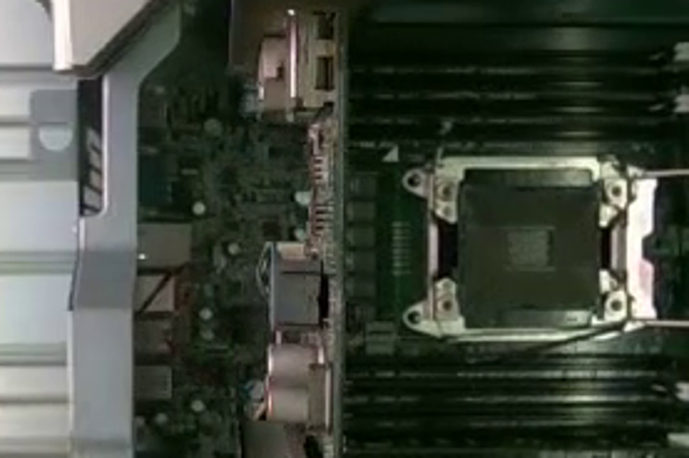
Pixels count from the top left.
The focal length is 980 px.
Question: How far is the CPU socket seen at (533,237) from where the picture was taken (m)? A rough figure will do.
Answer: 0.40 metres

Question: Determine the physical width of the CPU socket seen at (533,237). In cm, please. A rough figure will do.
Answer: 9 centimetres

